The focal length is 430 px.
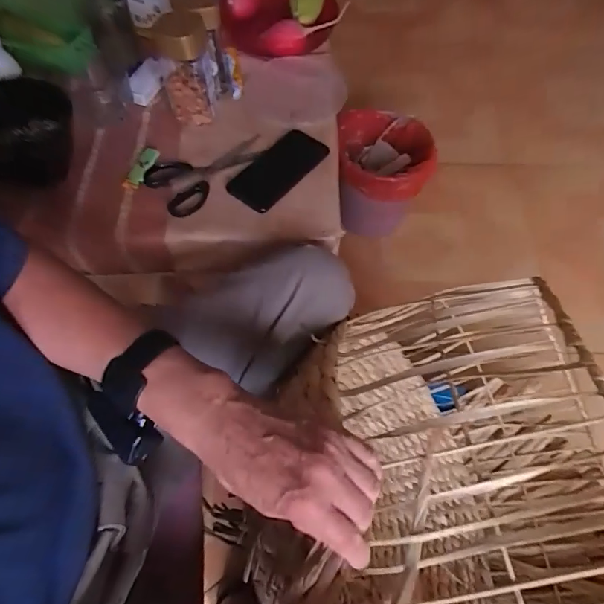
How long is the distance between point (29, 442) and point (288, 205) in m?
0.432

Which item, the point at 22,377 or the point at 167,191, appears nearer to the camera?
the point at 22,377

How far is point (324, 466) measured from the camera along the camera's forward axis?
304 mm

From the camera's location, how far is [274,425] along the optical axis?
327 mm

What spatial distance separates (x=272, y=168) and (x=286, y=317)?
273 mm

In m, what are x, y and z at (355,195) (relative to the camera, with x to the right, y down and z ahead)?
(0.128, -0.253, 1.027)

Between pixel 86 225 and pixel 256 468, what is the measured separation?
1.542ft

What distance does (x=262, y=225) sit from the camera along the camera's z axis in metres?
0.611

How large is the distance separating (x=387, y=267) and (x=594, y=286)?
48.8 cm

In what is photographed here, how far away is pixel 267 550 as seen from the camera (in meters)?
0.413

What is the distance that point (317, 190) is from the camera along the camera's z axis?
63.6 centimetres

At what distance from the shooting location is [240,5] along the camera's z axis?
79.4cm

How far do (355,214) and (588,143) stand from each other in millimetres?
745

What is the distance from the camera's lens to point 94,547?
1.191ft

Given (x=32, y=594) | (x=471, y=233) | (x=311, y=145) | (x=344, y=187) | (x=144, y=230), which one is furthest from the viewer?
(x=471, y=233)

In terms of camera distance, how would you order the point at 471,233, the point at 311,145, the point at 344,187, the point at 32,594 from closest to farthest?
the point at 32,594, the point at 311,145, the point at 344,187, the point at 471,233

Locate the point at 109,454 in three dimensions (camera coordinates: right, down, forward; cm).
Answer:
(-17.8, 14.1, 40.2)

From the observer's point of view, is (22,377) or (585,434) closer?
(22,377)

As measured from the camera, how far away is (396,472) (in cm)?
80.1

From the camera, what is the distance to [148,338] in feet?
1.168

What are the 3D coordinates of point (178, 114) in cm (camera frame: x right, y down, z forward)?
(-19.6, -29.6, 68.6)

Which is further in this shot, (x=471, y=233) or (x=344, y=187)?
(x=471, y=233)

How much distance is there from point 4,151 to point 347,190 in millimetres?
668
